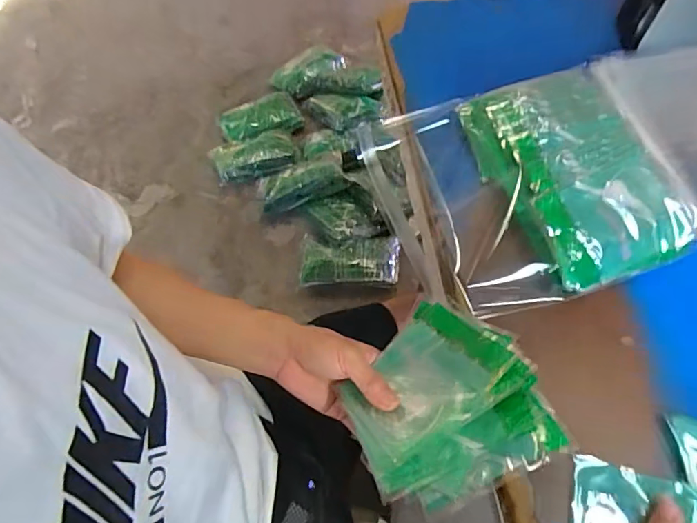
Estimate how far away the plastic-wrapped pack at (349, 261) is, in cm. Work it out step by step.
Edges: (301, 262), (399, 263)
Physical size ≈ 27.8 cm
Apparent size = √((399 − 301)² + (263 − 262)²) = 98 px
Focal length ≈ 470 px
Depth = focal length × physical size ÷ apparent size = 470 × 27.8 ÷ 98 = 133.3 cm
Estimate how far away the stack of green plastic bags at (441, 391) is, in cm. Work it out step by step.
Edges: (419, 303), (498, 480)
Physical size ≈ 16.8 cm
Apparent size = √((498 − 419)² + (480 − 303)²) = 194 px
Depth = focal length × physical size ÷ apparent size = 470 × 16.8 ÷ 194 = 40.7 cm
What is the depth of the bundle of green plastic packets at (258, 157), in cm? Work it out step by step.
Edges: (215, 169), (296, 146)
Physical size ≈ 28.1 cm
Apparent size = √((296 − 215)² + (169 − 146)²) = 84 px
Depth = focal length × physical size ÷ apparent size = 470 × 28.1 ÷ 84 = 157.2 cm
